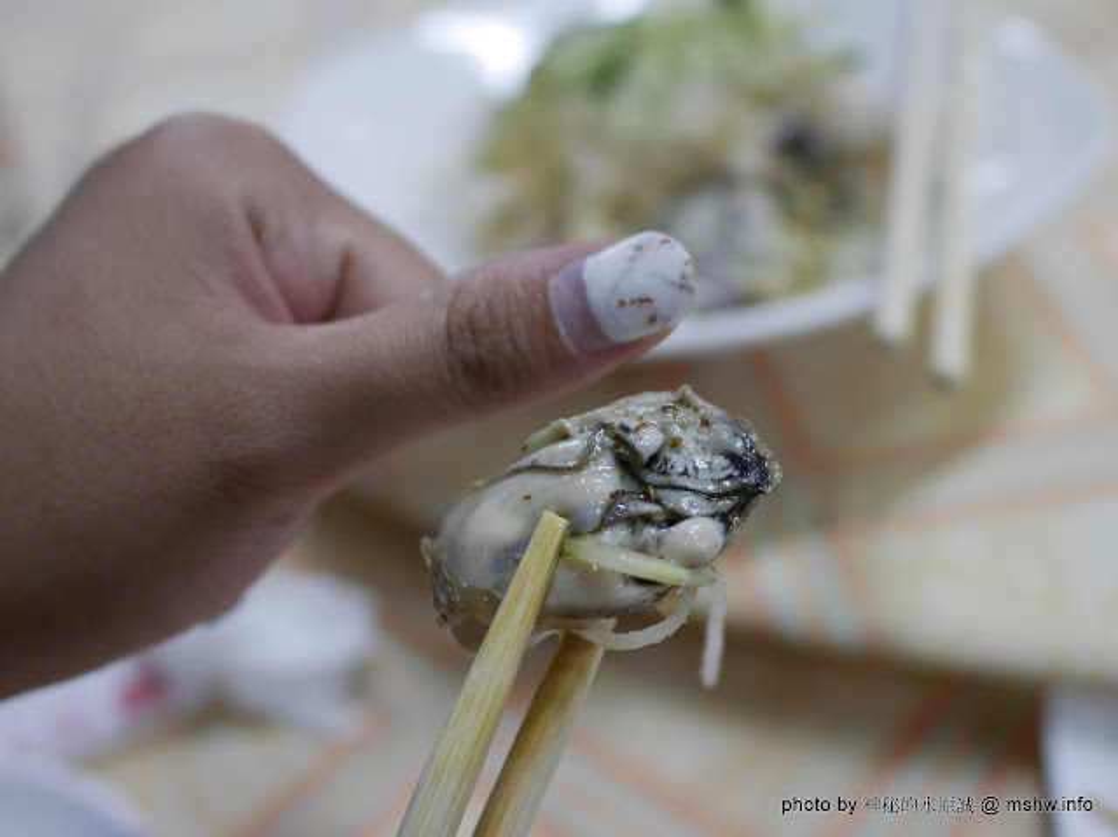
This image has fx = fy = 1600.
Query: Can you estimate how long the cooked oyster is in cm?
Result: about 4.4cm
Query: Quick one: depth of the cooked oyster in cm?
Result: about 19.6cm
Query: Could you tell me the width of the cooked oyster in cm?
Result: about 2.5cm
